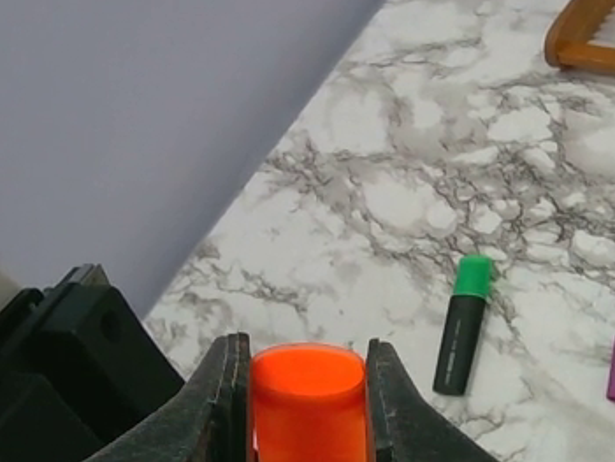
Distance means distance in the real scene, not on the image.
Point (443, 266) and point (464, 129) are 0.143 meters apart.
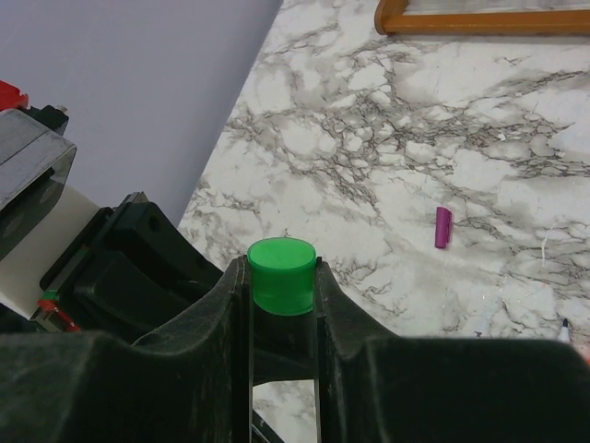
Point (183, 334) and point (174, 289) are 0.101 meters apart.
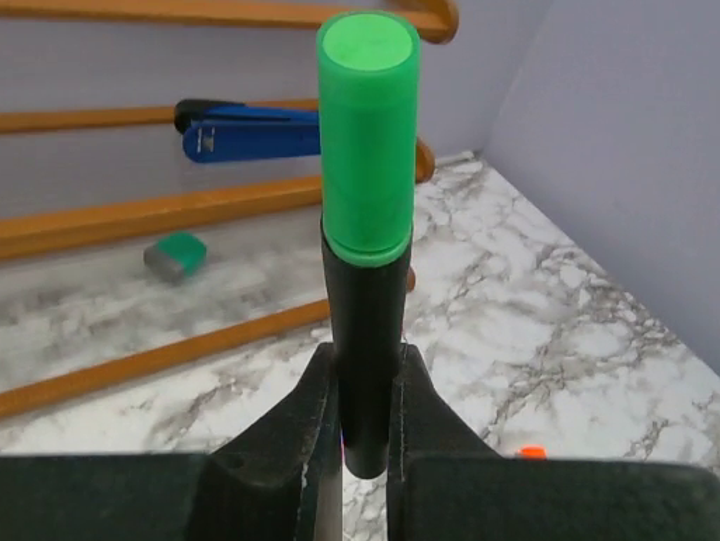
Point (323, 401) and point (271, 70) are 0.549 meters apart.
